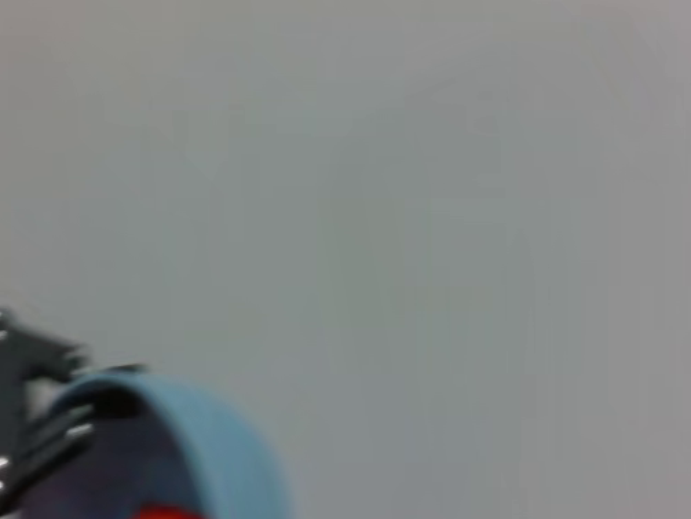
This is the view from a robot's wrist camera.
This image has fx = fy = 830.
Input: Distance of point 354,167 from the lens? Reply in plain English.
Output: Maybe 46.2 cm.
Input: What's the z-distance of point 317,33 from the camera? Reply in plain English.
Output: Somewhere near 46.3 cm.
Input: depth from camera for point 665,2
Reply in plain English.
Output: Point 665,2 sits about 39.1 cm away.
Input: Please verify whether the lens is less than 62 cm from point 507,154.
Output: Yes
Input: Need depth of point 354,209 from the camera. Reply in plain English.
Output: The camera is 47.1 cm from point 354,209.
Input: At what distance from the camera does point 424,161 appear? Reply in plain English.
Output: Its depth is about 44.4 cm.
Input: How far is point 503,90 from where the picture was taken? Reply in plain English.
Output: Somewhere near 42.1 cm.
